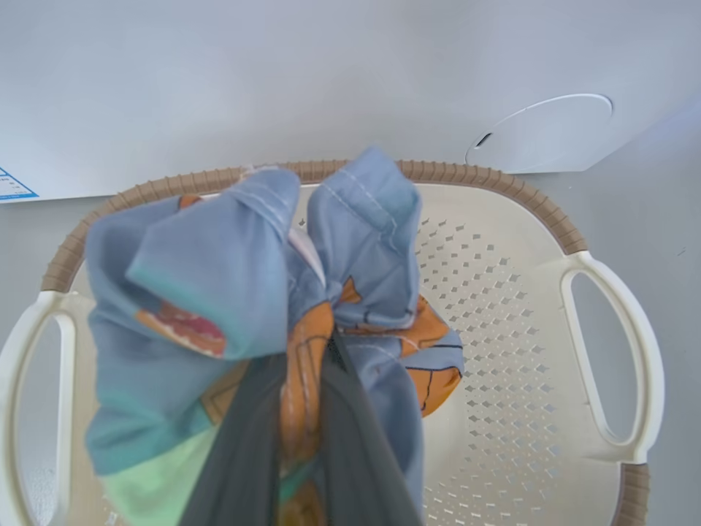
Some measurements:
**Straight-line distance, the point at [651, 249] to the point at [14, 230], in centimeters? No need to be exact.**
61 cm

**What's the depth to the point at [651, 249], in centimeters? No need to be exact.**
40 cm

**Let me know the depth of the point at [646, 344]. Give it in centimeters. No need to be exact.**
18 cm

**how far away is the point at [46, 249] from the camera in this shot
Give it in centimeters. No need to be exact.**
27 cm

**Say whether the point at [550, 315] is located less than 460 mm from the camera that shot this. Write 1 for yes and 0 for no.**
1

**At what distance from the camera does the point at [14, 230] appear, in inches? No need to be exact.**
10 in

